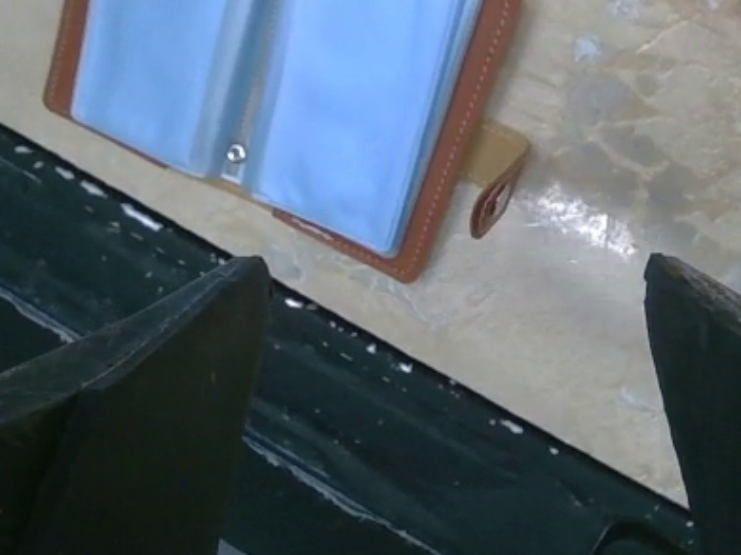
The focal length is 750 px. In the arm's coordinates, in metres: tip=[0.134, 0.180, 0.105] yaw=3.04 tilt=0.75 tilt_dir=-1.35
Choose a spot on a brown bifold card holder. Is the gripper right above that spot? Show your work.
Brown bifold card holder: pixel (289, 57)
Spot straight below the gripper: (541, 190)
Offset right in the picture ≈ -0.081 m
Offset up in the picture ≈ 0.042 m
Picture right, in the arm's axes = (cos(yaw), sin(yaw)) = (cos(3.04), sin(3.04)) = (-0.995, 0.101)
Picture up, in the arm's axes = (-sin(yaw), cos(yaw)) = (-0.101, -0.995)
Move = offset right * picture right + offset up * picture up = -0.081 * (-0.995, 0.101) + 0.042 * (-0.101, -0.995) = (0.076, -0.050) m
Goal = tip + move = (0.134, 0.180) + (0.076, -0.050) = (0.210, 0.130) m
Distance to move = sqrt(0.076^2 + (-0.050)^2) = 0.091 m
Lined up (within 0.02 m)? 0.091 >= 0.02, so no
